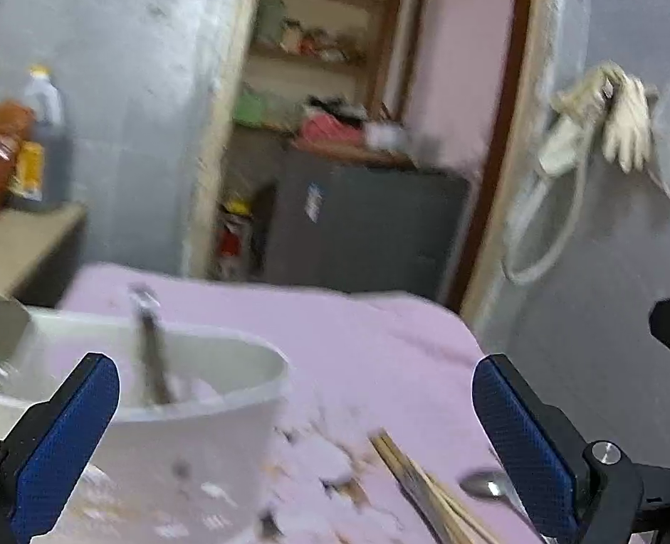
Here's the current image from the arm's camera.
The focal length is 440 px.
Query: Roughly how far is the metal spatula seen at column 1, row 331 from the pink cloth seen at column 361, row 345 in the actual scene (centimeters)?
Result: 37.1 cm
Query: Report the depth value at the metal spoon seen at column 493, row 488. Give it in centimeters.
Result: 29.4 cm
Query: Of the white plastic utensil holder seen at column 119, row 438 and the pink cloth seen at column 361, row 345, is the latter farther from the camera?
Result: yes
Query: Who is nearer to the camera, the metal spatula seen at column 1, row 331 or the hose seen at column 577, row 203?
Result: the metal spatula
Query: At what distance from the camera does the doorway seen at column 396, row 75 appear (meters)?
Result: 1.946 m
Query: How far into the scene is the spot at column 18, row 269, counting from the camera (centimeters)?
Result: 42.9 cm
